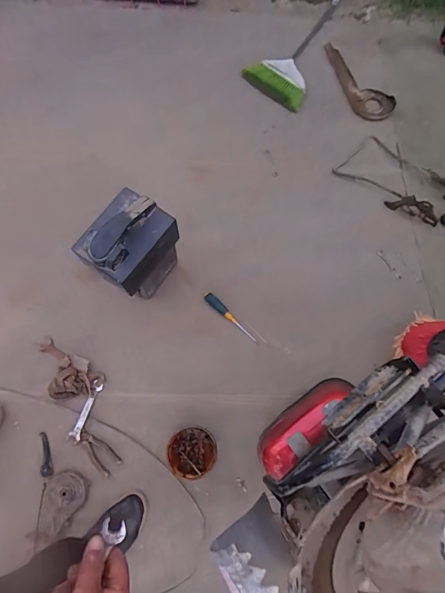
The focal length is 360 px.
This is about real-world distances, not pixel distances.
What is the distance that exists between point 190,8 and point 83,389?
1.431 meters

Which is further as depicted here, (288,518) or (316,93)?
(316,93)

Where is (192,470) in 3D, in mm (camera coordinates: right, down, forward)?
(-76, 438, 910)

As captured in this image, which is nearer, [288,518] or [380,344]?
[288,518]

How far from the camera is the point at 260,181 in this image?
124.7 cm

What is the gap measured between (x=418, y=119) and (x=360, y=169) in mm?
300

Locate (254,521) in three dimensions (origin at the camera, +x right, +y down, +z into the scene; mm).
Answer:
(58, 408, 656)

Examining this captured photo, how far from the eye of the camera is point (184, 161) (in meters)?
1.372

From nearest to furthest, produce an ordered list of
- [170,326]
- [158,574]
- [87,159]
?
[158,574], [170,326], [87,159]

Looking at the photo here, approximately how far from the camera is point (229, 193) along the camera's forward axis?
120.3 cm

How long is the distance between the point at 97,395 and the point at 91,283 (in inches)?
13.62

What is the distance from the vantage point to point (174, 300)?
1.163 metres

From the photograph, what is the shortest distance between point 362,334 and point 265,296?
32.3 cm

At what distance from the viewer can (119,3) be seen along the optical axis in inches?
55.44

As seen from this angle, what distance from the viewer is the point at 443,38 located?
52.48 inches

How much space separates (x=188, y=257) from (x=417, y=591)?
0.964 m

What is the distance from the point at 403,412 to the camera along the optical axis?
1.895 feet

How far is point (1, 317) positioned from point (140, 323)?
0.430 m

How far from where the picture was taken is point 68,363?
41.65 inches

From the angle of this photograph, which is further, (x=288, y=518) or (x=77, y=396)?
(x=77, y=396)

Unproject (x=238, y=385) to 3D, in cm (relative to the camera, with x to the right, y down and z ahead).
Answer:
(4.9, 27.6, 112.5)

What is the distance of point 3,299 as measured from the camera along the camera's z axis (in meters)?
1.145

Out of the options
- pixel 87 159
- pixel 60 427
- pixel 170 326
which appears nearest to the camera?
pixel 60 427
